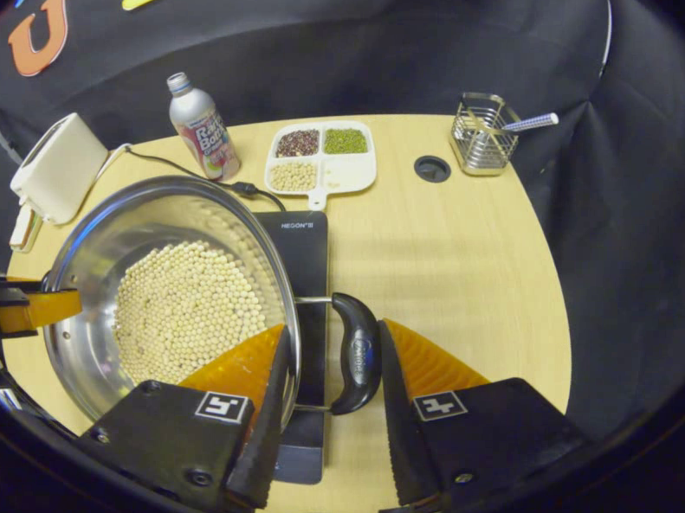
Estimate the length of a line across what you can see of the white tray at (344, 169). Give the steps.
Physical span ≈ 16.5 cm
Edge pixels: (264, 170), (375, 161)
Span in pixels = √((375 - 264)² + (170 - 161)²) = 111 px
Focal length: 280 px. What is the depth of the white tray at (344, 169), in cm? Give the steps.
Depth = focal length · physical span / span in pixels = 280 · 16.5 / 111 = 41.6 cm
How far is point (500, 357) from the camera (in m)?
0.228
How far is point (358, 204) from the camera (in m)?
0.362
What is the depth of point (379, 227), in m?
0.339
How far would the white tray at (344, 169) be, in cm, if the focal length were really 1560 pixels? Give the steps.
Depth = focal length · physical span / span in pixels = 1560 · 16.5 / 111 = 231.9 cm
